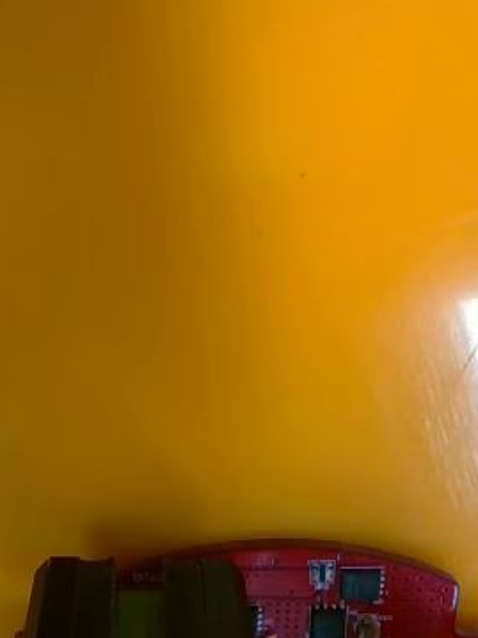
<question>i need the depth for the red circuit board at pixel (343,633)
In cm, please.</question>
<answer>11.6cm.</answer>
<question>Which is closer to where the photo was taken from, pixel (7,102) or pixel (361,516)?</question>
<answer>Pixel (7,102).</answer>
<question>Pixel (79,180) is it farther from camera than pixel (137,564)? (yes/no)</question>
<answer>No.</answer>
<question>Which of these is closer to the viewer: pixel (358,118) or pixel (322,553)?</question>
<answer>Pixel (358,118).</answer>
